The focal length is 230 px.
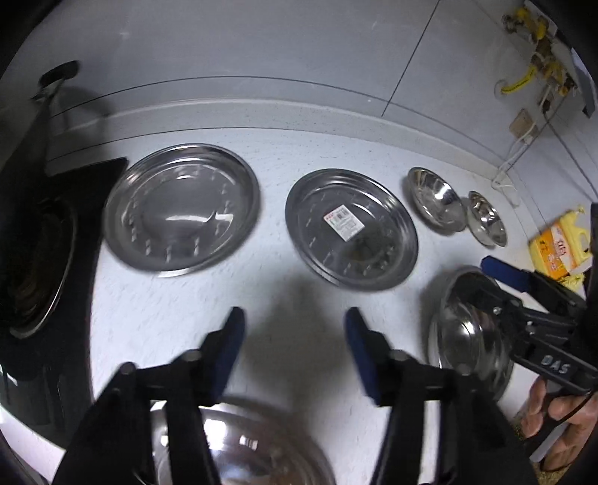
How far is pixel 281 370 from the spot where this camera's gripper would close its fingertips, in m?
0.077

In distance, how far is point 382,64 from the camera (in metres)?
0.247

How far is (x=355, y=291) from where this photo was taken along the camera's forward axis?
0.223m

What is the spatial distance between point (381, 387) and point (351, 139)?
0.386m

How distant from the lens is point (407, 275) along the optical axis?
0.787 ft

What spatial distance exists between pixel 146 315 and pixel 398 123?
0.476m

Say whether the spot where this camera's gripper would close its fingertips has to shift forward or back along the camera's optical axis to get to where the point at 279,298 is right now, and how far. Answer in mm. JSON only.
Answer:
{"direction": "forward", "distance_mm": 72}

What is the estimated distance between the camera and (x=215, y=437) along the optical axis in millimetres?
128

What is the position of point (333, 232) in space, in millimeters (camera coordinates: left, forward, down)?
(-41, 251, -20)

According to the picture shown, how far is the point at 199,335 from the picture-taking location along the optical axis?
0.171 m

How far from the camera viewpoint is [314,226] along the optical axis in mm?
248

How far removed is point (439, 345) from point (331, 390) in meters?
0.110

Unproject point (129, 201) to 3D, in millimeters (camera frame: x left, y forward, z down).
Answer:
(194, 211, -57)

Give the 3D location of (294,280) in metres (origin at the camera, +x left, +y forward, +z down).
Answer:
(0.002, 0.214, 0.028)

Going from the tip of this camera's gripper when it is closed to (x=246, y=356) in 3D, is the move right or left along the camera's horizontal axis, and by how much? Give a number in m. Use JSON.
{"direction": "left", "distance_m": 0.041}

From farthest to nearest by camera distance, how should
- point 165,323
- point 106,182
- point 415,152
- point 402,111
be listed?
point 415,152 > point 402,111 > point 106,182 > point 165,323

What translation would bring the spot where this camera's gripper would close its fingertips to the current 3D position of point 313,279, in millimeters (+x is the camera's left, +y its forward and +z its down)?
(-16, 89, -7)

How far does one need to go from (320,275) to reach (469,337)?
0.218m

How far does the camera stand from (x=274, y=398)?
0.158 metres

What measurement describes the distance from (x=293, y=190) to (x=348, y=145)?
0.170m

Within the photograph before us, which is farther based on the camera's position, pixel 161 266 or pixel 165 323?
pixel 161 266

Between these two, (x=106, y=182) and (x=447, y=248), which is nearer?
(x=106, y=182)

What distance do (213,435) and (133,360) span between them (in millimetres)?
92

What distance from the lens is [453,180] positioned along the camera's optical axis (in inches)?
15.76

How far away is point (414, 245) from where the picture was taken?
26.1 centimetres

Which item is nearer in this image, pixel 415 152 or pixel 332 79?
pixel 332 79

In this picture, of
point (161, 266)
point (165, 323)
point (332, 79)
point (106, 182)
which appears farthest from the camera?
point (332, 79)
